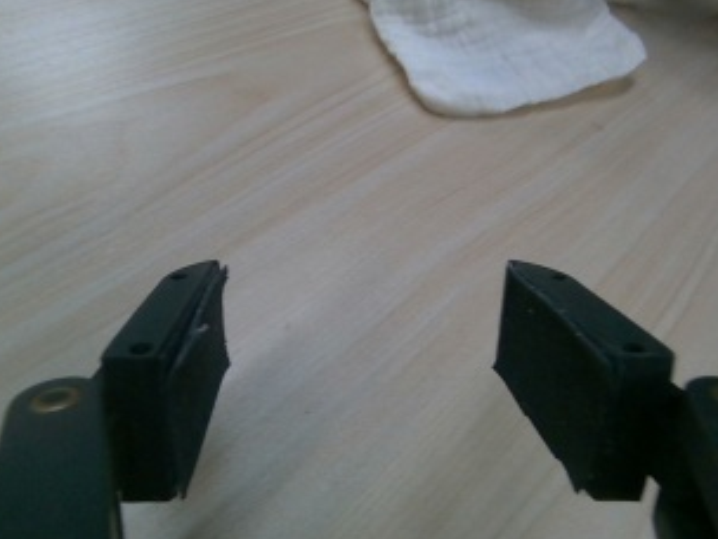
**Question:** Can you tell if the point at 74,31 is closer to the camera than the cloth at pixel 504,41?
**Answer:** yes

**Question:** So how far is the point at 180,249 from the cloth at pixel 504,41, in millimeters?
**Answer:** Roughly 197 mm.

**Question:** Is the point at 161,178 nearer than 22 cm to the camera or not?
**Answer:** yes

